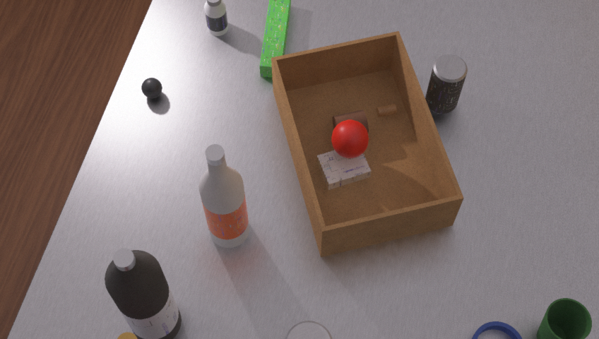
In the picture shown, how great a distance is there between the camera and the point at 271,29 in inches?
67.47

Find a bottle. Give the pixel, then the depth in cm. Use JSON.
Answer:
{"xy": [223, 200], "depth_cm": 135.2}

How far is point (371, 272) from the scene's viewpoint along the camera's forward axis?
4.923 ft

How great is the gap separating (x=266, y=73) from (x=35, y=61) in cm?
113.9

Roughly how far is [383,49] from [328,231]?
0.43 metres

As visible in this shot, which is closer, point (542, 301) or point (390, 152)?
point (542, 301)

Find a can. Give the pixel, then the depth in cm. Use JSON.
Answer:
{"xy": [446, 83], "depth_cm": 156.1}

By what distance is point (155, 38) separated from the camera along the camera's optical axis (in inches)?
68.90

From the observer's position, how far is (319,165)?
62.49 inches

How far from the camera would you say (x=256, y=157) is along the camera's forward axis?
1613 mm

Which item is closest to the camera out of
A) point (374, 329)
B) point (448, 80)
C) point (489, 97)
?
point (374, 329)

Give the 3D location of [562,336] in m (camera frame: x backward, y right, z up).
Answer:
(-1.440, 0.466, -0.296)

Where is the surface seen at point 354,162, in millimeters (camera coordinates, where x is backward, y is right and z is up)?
(-1575, 108, 13)

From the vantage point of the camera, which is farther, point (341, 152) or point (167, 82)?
point (167, 82)

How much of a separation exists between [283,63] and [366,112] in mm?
202

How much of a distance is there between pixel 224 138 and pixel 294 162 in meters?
0.15

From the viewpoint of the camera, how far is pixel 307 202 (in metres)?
1.52

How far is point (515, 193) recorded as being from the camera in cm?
157.5

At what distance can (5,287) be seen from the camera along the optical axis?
218.7cm
